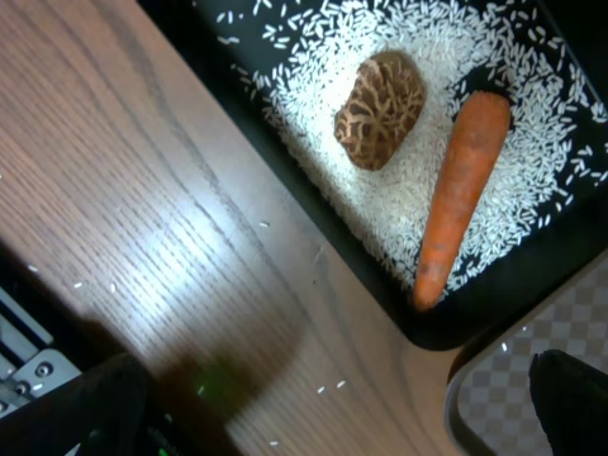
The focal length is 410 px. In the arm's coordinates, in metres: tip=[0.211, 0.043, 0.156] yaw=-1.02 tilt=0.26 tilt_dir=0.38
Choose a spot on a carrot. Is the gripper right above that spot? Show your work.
Carrot: pixel (483, 119)
Going straight down, the gripper lands at: (326, 231)
Offset right in the picture: about 0.083 m
Offset up in the picture: about 0.065 m
Picture right, in the arm's axes = (cos(yaw), sin(yaw)) = (cos(-1.02), sin(-1.02)) = (0.523, -0.852)
Picture up, in the arm's axes = (-sin(yaw), cos(yaw)) = (0.852, 0.523)
Move = offset right * picture right + offset up * picture up = 0.083 * (0.523, -0.852) + 0.065 * (0.852, 0.523) = (0.099, -0.037) m
New position = tip + move = (0.211, 0.043) + (0.099, -0.037) = (0.310, 0.006) m
Distance to move = sqrt(0.099^2 + (-0.037)^2) = 0.106 m
Lined up (within 0.02 m)? 0.106 >= 0.02, so no
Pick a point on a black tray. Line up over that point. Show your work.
Black tray: pixel (480, 309)
Going straight down, the gripper lands at: (326, 231)
Offset right in the picture: about 0.098 m
Offset up in the picture: about -0.051 m
Picture right, in the arm's axes = (cos(yaw), sin(yaw)) = (cos(-1.02), sin(-1.02)) = (0.523, -0.852)
Picture up, in the arm's axes = (-sin(yaw), cos(yaw)) = (0.852, 0.523)
Move = offset right * picture right + offset up * picture up = 0.098 * (0.523, -0.852) + (-0.051) * (0.852, 0.523) = (0.008, -0.110) m
New position = tip + move = (0.211, 0.043) + (0.008, -0.110) = (0.219, -0.067) m
Distance to move = sqrt(0.008^2 + (-0.110)^2) = 0.110 m
Lined up before moving (within 0.02 m)? 0.110 >= 0.02, so no
